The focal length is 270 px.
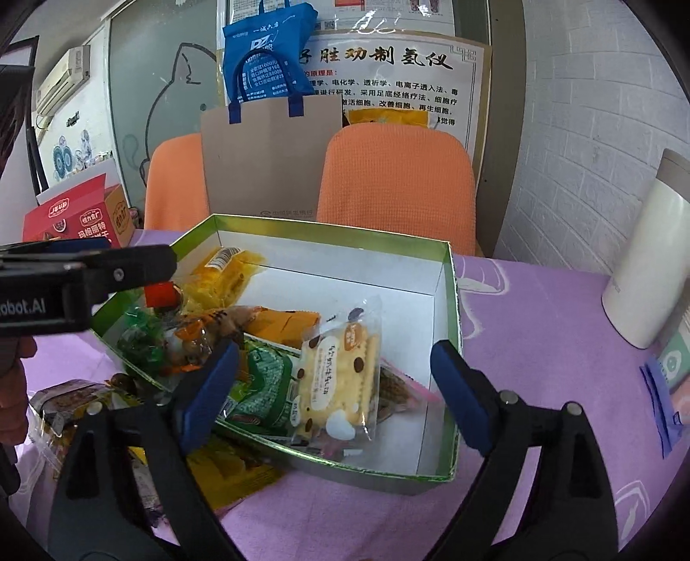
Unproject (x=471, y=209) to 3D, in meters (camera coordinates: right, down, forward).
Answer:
(0.315, -0.140, 0.536)

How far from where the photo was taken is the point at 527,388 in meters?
0.171

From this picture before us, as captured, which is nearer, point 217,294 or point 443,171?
point 217,294

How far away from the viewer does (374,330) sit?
0.477 feet

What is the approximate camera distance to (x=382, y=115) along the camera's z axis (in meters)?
0.753

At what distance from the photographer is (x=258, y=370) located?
157mm

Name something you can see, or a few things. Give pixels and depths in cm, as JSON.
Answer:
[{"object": "biscuit pack", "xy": [337, 375], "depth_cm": 13.7}]

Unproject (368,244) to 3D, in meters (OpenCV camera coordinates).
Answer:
(0.035, -0.027, 0.264)

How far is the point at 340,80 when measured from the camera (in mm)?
718

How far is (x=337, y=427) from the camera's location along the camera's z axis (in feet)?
0.377

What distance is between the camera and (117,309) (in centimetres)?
18.2

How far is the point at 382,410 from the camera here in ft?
0.521

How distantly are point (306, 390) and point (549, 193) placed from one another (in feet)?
2.564

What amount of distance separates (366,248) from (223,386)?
0.207 meters

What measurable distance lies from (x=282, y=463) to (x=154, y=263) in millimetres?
136

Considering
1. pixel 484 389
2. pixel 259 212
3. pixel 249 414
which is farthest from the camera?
pixel 259 212

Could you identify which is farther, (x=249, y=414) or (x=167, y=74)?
(x=167, y=74)

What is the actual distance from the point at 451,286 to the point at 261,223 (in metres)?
0.209
